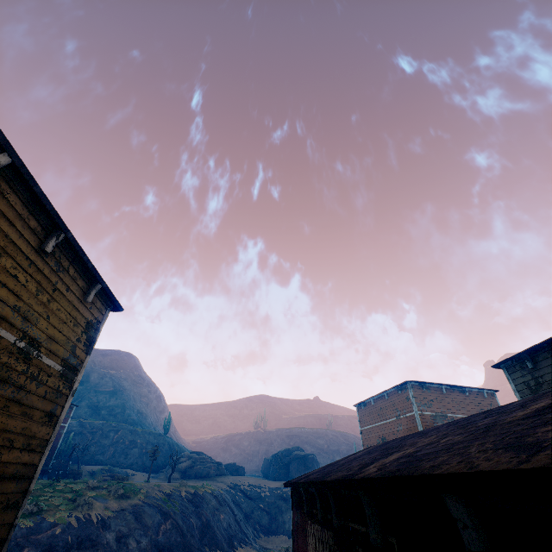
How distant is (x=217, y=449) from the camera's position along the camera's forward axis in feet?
251

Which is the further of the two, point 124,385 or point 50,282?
point 124,385

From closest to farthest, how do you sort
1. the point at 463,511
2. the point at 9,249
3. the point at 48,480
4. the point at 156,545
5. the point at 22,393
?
the point at 463,511
the point at 9,249
the point at 22,393
the point at 156,545
the point at 48,480

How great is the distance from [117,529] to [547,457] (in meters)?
27.1

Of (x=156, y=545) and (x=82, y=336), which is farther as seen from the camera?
(x=156, y=545)

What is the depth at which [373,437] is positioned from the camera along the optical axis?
23.8m

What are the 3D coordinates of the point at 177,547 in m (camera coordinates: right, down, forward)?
(-7.49, 20.56, 20.92)

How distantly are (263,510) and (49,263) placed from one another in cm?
4258

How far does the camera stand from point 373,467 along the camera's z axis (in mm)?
3473

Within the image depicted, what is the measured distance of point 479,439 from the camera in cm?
233

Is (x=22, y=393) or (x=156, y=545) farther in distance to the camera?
(x=156, y=545)

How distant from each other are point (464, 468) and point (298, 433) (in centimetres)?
8215

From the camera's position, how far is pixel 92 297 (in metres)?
6.80

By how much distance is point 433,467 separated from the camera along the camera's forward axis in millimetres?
2072

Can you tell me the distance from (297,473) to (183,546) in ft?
101

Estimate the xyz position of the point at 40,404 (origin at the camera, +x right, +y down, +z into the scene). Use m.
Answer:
(-4.66, 2.53, 5.46)

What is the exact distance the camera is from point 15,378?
4859 mm

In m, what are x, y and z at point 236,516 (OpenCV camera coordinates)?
(-4.21, 25.76, 29.59)

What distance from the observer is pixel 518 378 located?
10477 mm

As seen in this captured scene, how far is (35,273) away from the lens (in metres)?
5.14

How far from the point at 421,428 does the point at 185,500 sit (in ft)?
73.8

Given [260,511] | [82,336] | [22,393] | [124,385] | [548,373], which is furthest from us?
[124,385]

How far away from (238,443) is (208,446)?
1023 cm
